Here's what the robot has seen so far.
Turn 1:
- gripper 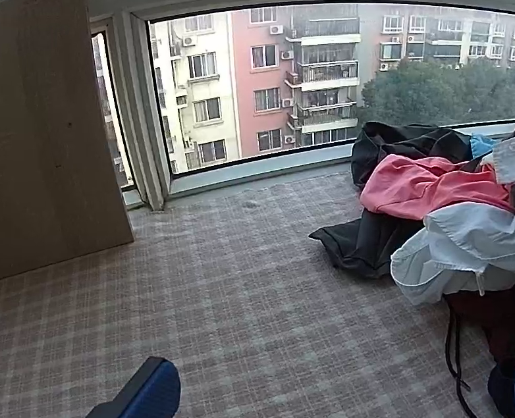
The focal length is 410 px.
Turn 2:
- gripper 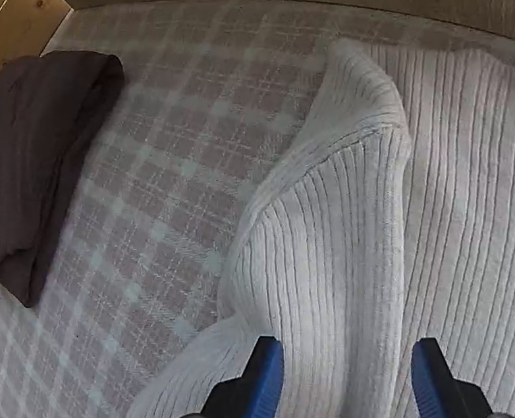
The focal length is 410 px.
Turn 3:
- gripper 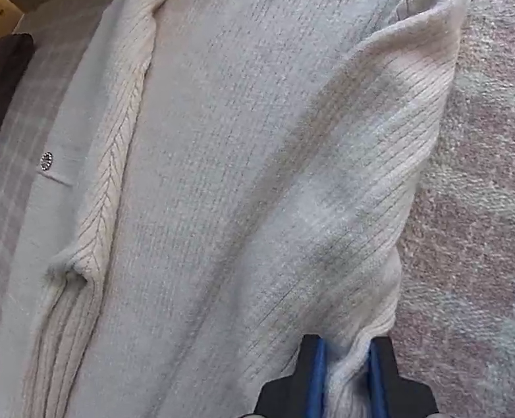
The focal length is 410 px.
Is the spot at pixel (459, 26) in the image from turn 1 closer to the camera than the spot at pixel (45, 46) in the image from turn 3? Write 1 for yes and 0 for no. 0
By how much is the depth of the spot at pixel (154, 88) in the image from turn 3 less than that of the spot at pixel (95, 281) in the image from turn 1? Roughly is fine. 34 cm
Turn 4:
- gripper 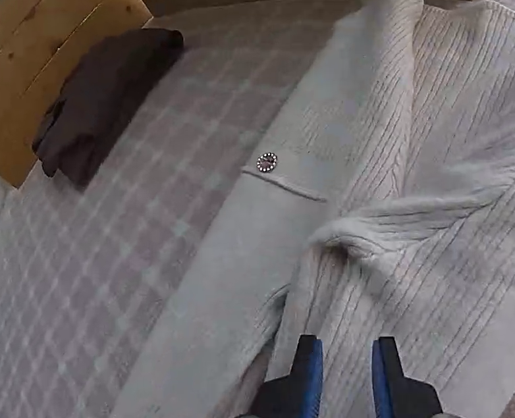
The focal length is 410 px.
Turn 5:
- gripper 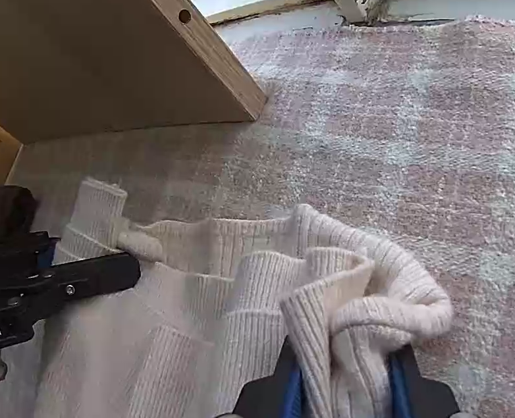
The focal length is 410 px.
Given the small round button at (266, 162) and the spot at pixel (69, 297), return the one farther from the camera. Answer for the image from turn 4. the spot at pixel (69, 297)
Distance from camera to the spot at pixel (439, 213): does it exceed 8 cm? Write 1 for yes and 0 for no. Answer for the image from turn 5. 1
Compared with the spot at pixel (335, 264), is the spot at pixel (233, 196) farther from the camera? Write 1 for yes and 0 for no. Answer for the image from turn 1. 1
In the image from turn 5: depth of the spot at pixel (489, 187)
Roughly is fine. 14 cm
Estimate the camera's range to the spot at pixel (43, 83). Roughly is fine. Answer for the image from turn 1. 49 cm
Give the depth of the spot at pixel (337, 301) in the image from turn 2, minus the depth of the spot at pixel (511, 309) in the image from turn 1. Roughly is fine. -20 cm
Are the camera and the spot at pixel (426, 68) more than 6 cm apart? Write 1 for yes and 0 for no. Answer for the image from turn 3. 1
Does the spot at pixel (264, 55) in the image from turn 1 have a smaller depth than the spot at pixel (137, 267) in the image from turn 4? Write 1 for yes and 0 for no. 0
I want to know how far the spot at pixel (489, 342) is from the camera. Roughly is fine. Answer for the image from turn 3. 10 cm
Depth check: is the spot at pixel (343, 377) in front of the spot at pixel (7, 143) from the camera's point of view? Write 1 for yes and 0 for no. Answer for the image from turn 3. 1
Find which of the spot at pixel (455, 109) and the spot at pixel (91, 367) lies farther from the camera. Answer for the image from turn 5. the spot at pixel (91, 367)
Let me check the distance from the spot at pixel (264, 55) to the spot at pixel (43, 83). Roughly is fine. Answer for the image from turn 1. 37 cm
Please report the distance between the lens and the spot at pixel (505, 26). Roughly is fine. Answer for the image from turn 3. 12 cm
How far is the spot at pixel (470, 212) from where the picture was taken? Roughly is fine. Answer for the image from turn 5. 14 cm
